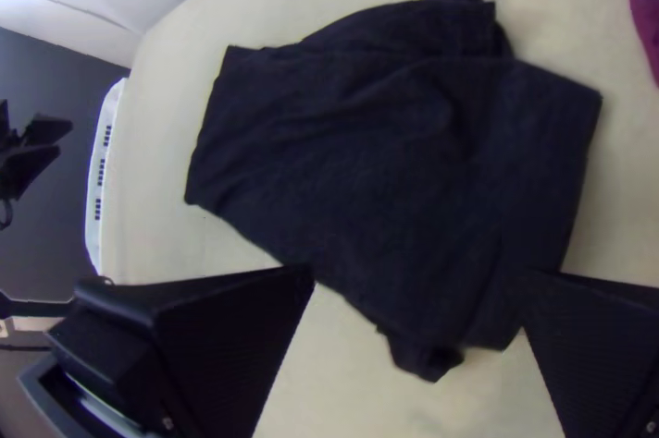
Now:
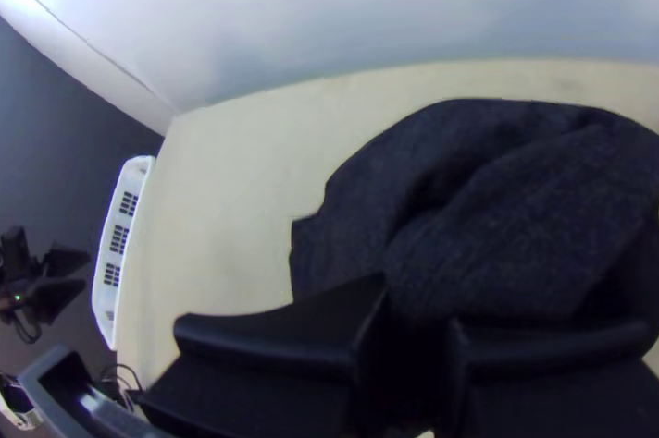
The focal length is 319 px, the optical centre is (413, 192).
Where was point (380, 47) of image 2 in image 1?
out of view
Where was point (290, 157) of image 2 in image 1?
[227, 18]
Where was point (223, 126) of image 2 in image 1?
[179, 21]
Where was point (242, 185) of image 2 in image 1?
[190, 57]
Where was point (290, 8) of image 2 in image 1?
out of view
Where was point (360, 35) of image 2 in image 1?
out of view
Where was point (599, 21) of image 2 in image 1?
out of view
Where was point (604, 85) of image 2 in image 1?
out of view
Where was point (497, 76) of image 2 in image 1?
out of view
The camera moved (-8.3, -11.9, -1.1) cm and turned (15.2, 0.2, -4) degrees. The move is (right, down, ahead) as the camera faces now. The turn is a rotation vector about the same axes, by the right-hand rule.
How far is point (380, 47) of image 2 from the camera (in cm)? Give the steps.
Same point in image 1: out of view, so can't triangulate
Depth by eye ≈ 53.2 cm
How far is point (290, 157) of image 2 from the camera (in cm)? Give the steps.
Same point in image 1: (227, 18)
Lens distortion: too large to triangulate
Depth by eye ≈ 41.1 cm
